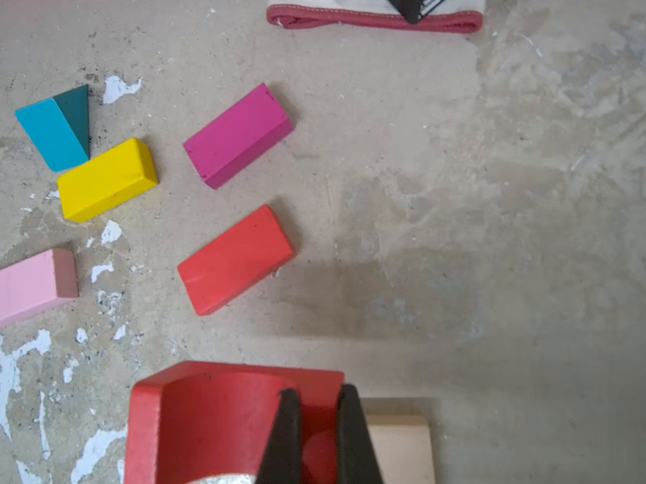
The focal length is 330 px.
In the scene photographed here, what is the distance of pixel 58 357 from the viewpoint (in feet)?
0.647

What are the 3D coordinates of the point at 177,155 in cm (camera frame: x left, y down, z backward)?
(9.5, -5.3, -20.8)

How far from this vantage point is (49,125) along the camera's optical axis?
201 millimetres

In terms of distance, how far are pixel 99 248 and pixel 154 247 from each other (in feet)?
0.127

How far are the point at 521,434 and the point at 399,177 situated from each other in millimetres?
127

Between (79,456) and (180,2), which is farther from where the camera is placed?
(180,2)

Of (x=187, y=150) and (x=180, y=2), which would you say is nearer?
(x=187, y=150)

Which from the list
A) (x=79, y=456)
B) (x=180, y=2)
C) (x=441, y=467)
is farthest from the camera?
(x=180, y=2)

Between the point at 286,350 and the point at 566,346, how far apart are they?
0.134 meters

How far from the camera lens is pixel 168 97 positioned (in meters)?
0.216

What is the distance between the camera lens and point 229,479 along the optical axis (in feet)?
0.568

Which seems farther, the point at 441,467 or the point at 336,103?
the point at 336,103

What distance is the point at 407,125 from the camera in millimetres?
188

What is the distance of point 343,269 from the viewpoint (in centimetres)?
18.2

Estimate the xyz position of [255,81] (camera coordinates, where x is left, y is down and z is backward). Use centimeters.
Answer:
(4.4, -9.8, -20.8)

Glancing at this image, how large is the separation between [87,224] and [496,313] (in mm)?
246

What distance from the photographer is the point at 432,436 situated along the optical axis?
163 mm

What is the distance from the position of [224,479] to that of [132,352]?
0.082 metres

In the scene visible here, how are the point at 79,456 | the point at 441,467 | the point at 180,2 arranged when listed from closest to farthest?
the point at 441,467
the point at 79,456
the point at 180,2

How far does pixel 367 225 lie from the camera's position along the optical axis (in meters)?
0.183

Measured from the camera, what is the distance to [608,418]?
0.155m

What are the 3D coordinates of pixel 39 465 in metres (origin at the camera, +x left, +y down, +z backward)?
(0.162, 0.119, -0.189)

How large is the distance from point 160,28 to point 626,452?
1.130 ft
